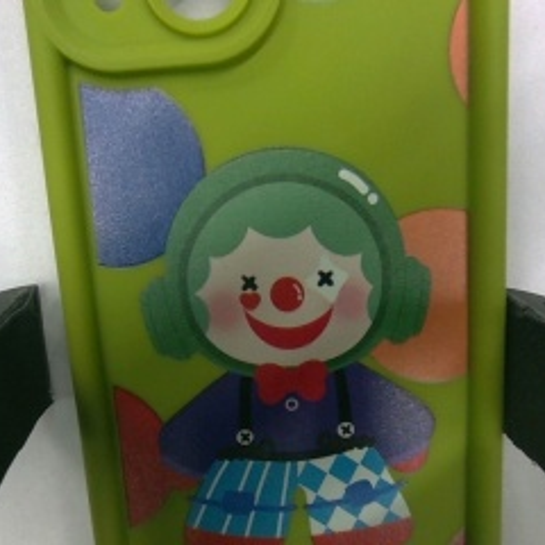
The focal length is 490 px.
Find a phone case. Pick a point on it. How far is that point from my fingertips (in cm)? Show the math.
Where the fingertips would meet: at (262, 305), depth: about 11.4 cm
Phone case: at (271, 135), depth: about 7.5 cm
Forward = object depth - fingertip depth = 7.5 - 11.4 = -3.9 cm
Right of the fingertips: about -0.2 cm
Down from the fingertips: about -2.8 cm
Straight-line distance = sqrt(forward^2 + right^2 + down^2) = sqrt((-3.9)^2 + (-0.2)^2 + (-2.8)^2) = 4.8 cm
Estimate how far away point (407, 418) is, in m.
0.089
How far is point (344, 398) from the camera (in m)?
0.083
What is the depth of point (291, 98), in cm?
7.3
